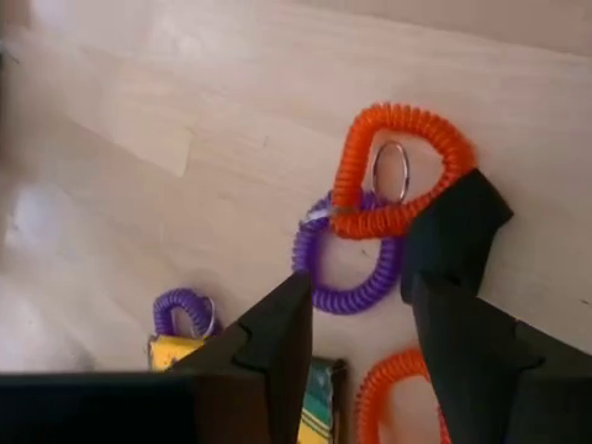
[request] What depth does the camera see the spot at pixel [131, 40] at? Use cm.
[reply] 23.6 centimeters
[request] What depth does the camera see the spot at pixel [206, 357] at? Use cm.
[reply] 6.3 centimeters
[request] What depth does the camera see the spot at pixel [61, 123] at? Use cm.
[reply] 28.4 centimeters
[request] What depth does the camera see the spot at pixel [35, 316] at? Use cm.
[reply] 32.2 centimeters
